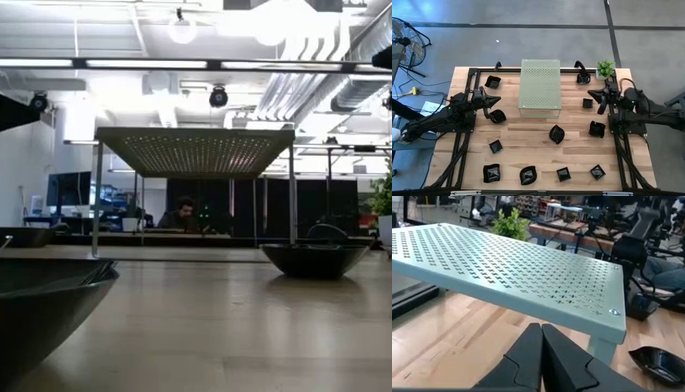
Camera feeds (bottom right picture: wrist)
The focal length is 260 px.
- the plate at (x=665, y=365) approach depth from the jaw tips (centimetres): 24.9
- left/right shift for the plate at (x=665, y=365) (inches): right: 8.7
